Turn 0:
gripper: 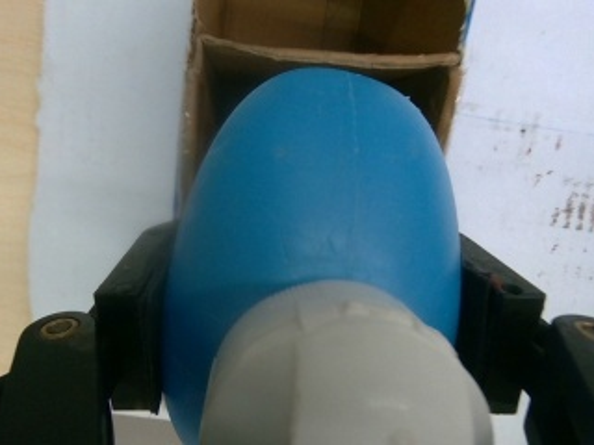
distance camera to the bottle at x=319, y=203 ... 7 centimetres
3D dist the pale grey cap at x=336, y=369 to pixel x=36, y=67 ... 35 centimetres
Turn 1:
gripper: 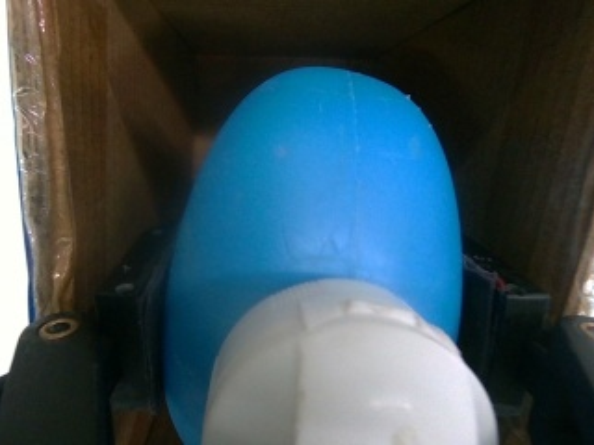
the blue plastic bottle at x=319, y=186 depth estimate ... 7 centimetres
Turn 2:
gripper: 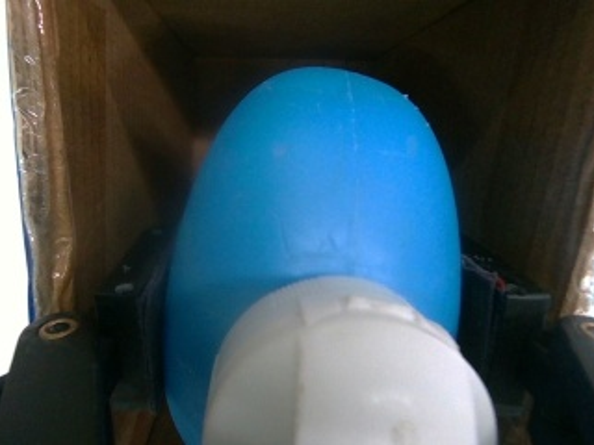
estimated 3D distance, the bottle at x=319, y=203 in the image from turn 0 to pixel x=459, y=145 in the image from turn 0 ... 30 centimetres
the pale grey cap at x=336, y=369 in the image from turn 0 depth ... 5 centimetres
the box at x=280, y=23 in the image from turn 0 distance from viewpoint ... 29 centimetres
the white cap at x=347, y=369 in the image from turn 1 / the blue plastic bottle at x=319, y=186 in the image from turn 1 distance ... 3 centimetres
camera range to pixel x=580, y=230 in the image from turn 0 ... 36 centimetres
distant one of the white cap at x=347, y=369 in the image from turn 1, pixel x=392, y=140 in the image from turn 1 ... pixel x=392, y=140 in the image from turn 1
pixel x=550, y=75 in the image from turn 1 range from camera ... 9 centimetres
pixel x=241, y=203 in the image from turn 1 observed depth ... 7 centimetres
